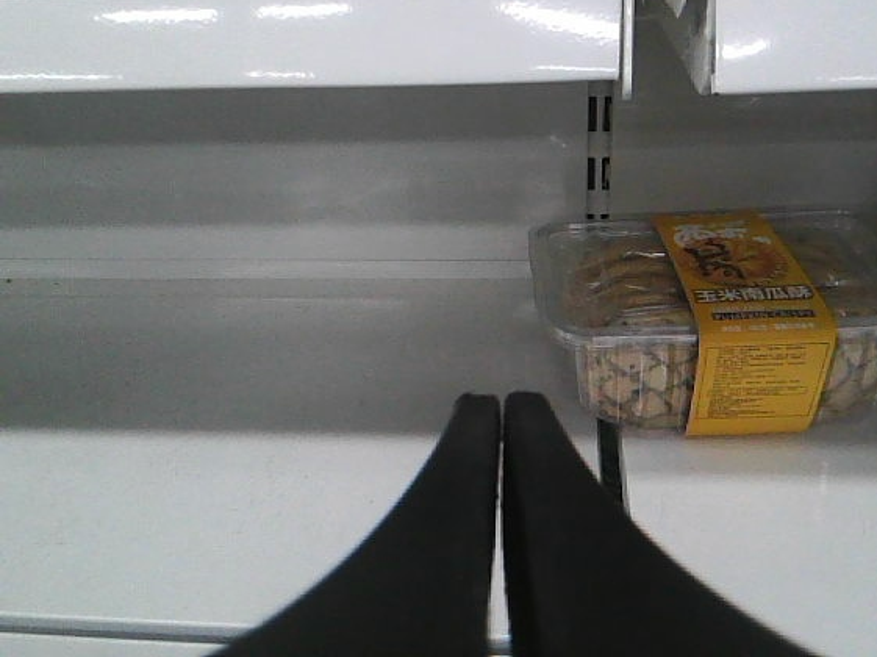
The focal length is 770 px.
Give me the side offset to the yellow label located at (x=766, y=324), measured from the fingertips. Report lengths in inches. Roughly 5.7 inches to the right.
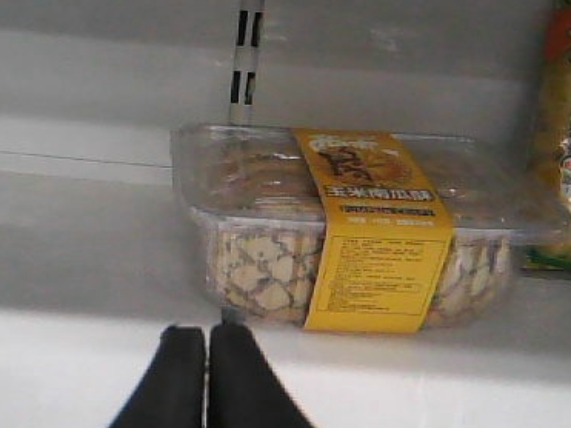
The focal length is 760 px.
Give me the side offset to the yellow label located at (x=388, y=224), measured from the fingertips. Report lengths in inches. Roughly 4.1 inches to the right.
